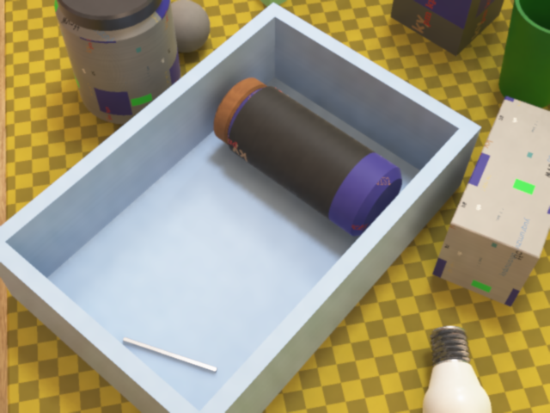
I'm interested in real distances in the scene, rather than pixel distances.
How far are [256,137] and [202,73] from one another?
2.55 inches

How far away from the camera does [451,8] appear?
2.244 ft

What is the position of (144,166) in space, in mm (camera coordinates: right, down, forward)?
(-101, -31, 612)

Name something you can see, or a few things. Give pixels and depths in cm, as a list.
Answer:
- jar (307,155): 58.3 cm
- bulb (453,376): 51.5 cm

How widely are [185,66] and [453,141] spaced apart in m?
0.26

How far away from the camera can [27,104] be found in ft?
2.25

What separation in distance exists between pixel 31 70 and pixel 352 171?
12.64 inches

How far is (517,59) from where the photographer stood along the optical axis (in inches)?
25.40

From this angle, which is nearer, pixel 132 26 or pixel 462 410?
pixel 462 410

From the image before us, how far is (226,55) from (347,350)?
0.799ft

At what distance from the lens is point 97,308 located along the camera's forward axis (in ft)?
1.90

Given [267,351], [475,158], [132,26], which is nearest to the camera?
[267,351]

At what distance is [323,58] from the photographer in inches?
24.94

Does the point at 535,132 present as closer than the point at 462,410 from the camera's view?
No

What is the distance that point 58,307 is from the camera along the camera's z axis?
0.50 metres

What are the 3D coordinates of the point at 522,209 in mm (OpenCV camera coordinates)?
(170, 2, 541)

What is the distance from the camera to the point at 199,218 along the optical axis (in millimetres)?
621

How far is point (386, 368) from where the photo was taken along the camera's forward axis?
21.94 inches
